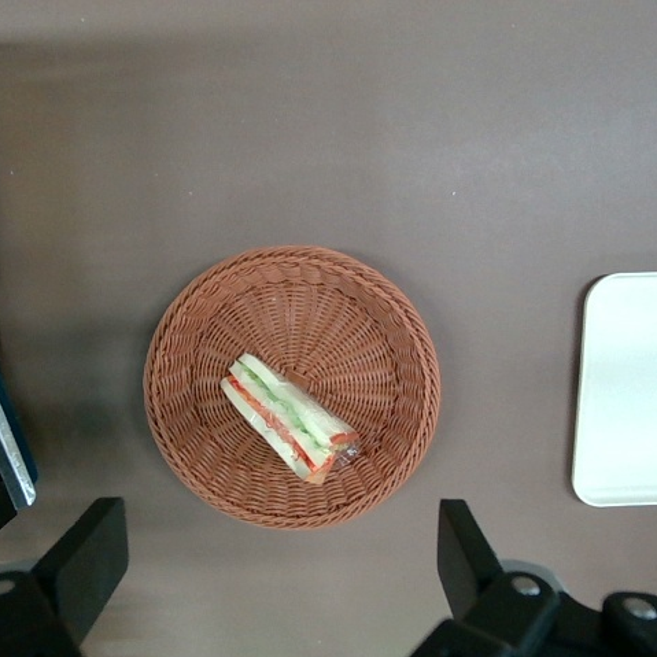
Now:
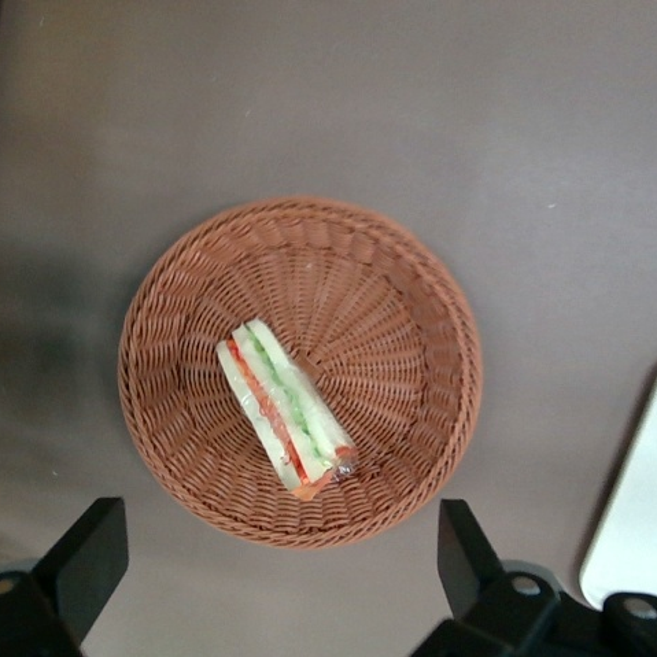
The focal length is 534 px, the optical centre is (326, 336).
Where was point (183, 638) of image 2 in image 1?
[265, 624]
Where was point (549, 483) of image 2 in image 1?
[523, 415]
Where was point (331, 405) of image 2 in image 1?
[324, 404]
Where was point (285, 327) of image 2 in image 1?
[270, 352]
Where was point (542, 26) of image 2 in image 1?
[401, 56]
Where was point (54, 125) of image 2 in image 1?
[43, 248]
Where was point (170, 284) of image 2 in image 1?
[170, 346]
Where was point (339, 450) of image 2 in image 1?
[334, 438]
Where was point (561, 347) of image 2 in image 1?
[498, 303]
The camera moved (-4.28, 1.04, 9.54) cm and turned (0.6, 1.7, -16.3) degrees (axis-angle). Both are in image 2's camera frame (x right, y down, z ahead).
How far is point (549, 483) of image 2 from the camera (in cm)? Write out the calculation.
Same point in image 1: (523, 415)
Lens distortion: small
With the camera's turn undone = (523, 415) rotated by (-0.6, -1.7, 16.3) degrees = (475, 469)
Shift in x = 475 − 549 = -74 px
Pixels from centre = 475 − 326 = 149 px
Depth = (focal length × move right − pixels from centre × move ahead) / shift = (534 × (-4.28) − 149 × 9.54) / (-74) = (-2285.52 − 1421.46) / (-74) = -3706.98 / (-74) = 50.1 cm
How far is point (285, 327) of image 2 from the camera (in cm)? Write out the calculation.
Same point in image 1: (270, 352)
Lens distortion: small
With the camera's turn undone = (270, 352) rotated by (-0.6, -1.7, 16.3) degrees = (251, 339)
Shift in x = 251 − 285 = -34 px
Pixels from centre = 251 − 326 = -75 px
Depth = (focal length × move right − pixels from centre × move ahead) / shift = (534 × (-4.28) − (-75) × 9.54) / (-34) = (-2285.52 − (-715.5)) / (-34) = -1570.02 / (-34) = 46.2 cm
